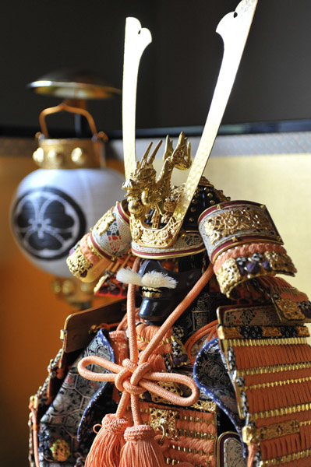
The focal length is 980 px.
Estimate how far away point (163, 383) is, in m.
1.00
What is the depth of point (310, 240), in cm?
136.0
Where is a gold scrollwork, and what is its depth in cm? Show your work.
Pixel: (238, 222)
Opposite edges: (204, 226), (269, 219)
Size in pixels = √((269 - 204)² + (226 - 219)²) = 65 px
Physical size ≈ 6.4 cm
Distance = focal length × physical size / size in pixels = 980 × 6.4 / 65 = 96.5 cm
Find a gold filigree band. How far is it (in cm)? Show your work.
Pixel: (252, 269)
Opposite edges: (217, 278), (291, 259)
Size in pixels = √((291 - 217)² + (278 - 259)²) = 76 px
Physical size ≈ 7.2 cm
Distance = focal length × physical size / size in pixels = 980 × 7.2 / 76 = 92.8 cm
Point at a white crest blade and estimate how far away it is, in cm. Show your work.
Pixel: (130, 86)
Opposite edges: (127, 178), (135, 18)
Size in pixels = √((135 - 127)² + (178 - 18)²) = 160 px
Physical size ≈ 17.7 cm
Distance = focal length × physical size / size in pixels = 980 × 17.7 / 160 = 108.4 cm
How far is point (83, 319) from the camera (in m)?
1.11
